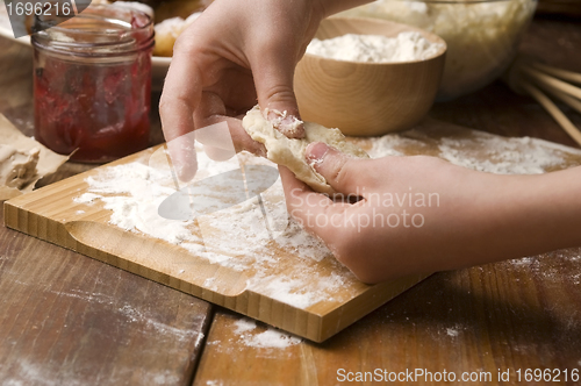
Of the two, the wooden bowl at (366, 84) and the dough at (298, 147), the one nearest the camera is the dough.
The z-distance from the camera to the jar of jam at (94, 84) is 27 inches.
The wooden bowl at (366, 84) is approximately 4 inches in width.
